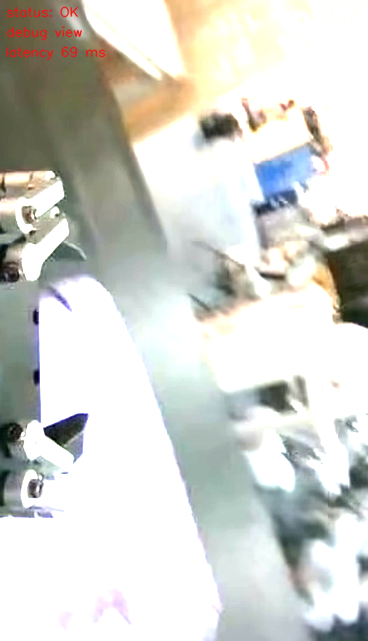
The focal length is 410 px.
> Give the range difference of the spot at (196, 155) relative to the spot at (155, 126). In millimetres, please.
Close to 3197 mm.
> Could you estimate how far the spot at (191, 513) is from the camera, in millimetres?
Looks like 425 mm.
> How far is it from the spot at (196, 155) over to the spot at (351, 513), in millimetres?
The distance is about 3619 mm.
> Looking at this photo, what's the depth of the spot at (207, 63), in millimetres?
It's about 1044 mm away.
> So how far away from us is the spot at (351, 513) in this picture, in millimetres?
It's 1541 mm away.
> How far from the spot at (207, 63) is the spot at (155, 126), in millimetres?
Best guess: 224 mm.
